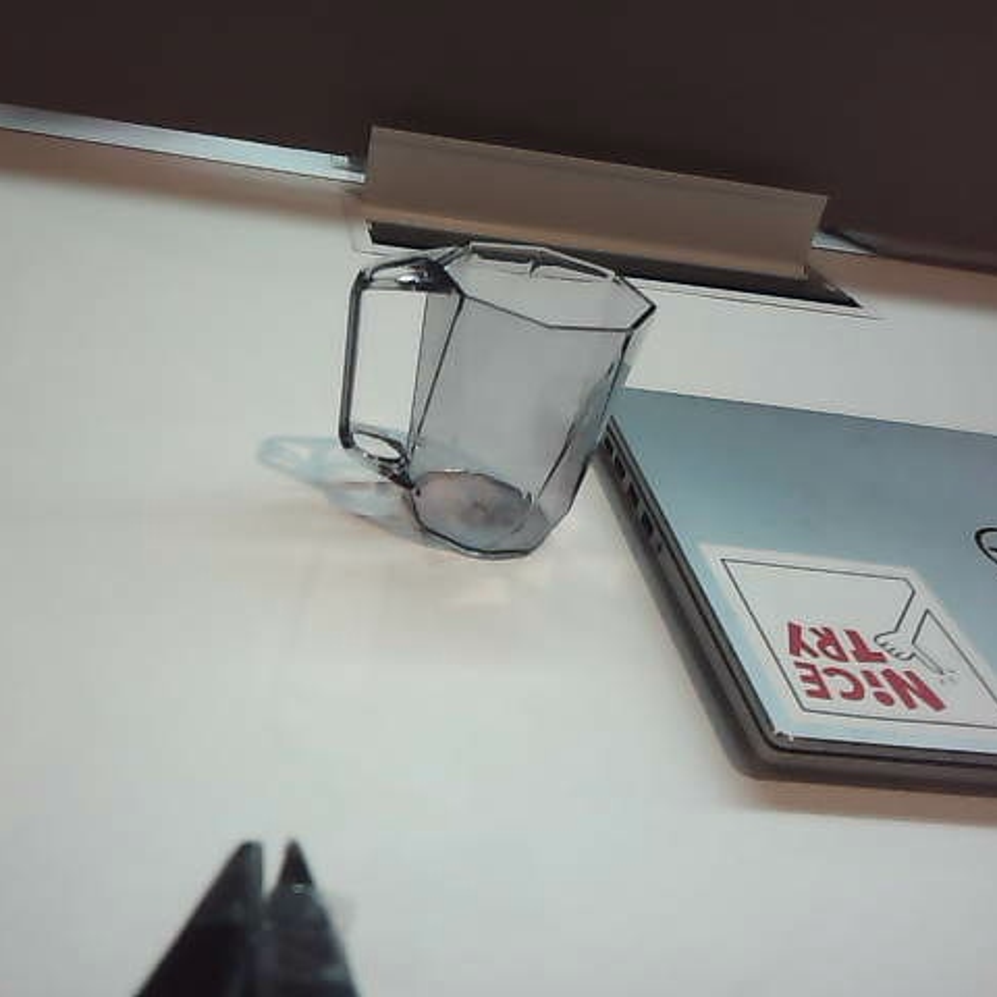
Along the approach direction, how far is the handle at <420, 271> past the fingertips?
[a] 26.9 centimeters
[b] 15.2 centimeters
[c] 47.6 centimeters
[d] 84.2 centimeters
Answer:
[a]
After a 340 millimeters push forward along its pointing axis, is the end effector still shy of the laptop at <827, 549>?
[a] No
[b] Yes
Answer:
[a]
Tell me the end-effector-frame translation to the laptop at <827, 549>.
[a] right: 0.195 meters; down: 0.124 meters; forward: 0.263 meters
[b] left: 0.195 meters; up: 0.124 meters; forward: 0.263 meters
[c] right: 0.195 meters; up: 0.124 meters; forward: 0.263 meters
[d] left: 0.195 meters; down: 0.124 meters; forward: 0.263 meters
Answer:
[a]
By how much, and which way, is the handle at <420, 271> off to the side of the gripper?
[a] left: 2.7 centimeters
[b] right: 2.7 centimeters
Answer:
[b]
